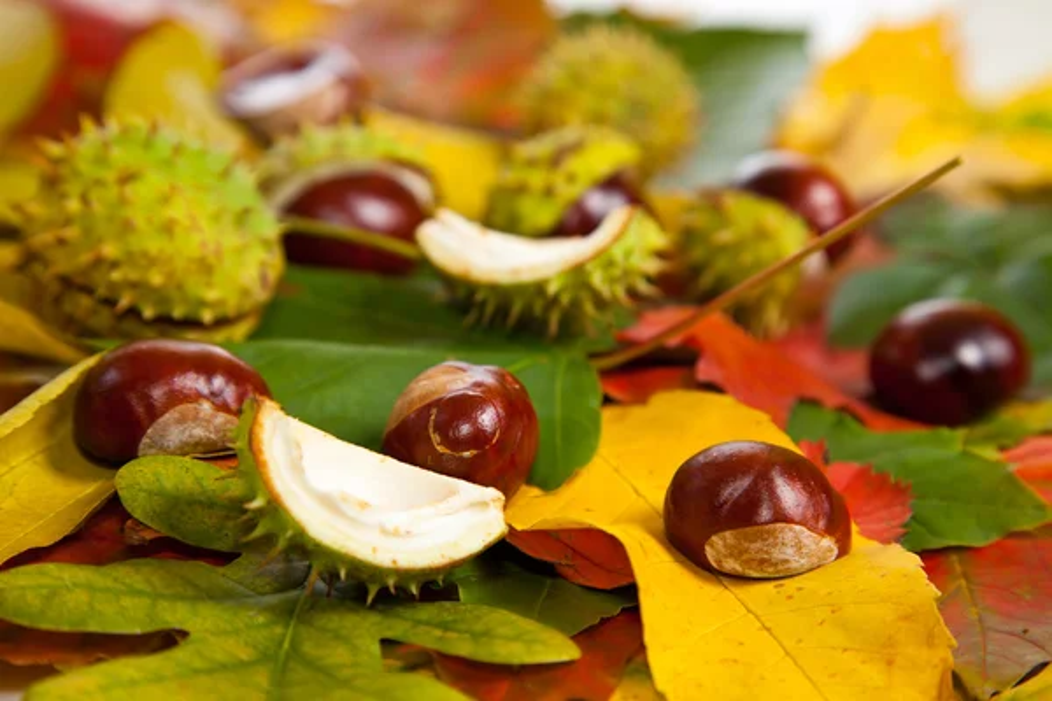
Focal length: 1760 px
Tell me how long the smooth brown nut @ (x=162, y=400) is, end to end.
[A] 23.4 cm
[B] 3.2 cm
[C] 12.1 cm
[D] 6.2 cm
B

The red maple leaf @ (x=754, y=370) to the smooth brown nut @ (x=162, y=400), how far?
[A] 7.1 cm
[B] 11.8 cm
B

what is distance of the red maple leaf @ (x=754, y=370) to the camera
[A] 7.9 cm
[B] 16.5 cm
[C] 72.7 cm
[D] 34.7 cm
D

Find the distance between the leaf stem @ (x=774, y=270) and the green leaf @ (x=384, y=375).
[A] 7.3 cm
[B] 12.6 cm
A

